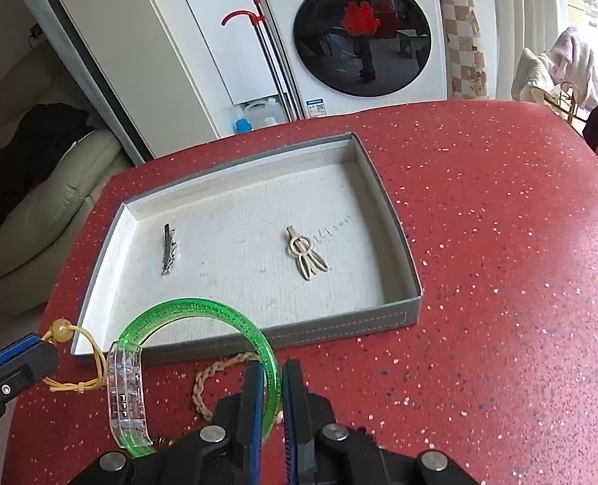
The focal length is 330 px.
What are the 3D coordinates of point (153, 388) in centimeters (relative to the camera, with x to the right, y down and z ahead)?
(-11.9, 11.7, 22.5)

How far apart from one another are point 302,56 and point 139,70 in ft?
1.850

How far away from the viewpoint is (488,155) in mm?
320

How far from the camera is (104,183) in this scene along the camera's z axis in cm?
91.9

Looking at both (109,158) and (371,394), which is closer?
(371,394)

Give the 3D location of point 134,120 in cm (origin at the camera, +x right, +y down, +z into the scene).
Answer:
(-53.4, -43.0, 93.7)

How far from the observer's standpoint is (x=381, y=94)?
1.154 meters

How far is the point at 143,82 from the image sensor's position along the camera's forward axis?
83.4 cm

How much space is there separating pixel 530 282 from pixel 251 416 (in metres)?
0.243

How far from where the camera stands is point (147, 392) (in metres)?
0.223

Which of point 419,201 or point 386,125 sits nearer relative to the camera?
point 419,201

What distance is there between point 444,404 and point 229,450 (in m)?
0.164

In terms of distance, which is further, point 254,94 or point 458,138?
point 254,94

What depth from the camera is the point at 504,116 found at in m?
0.368

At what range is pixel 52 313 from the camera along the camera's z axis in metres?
0.321

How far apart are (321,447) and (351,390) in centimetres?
14.1

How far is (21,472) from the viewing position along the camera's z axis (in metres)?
0.179
